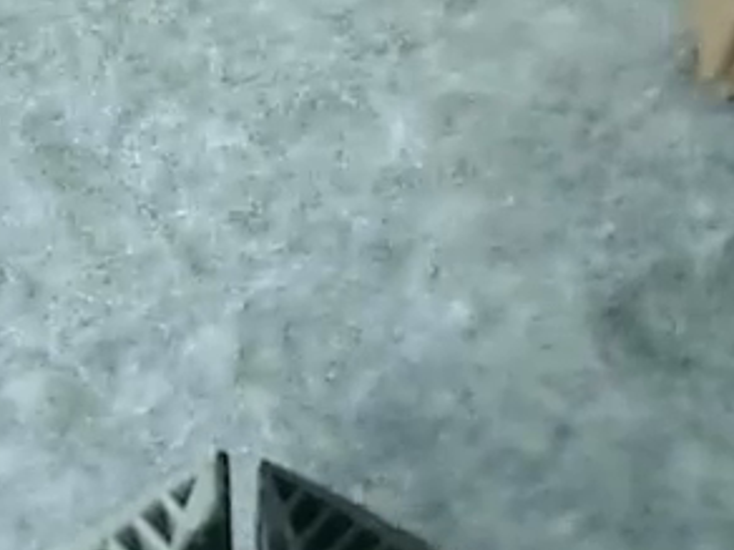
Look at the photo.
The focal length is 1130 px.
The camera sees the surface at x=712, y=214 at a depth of 15.7 centimeters.
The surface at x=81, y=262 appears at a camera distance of 16.4 centimeters.
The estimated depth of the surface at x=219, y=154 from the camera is 16.6 centimeters.
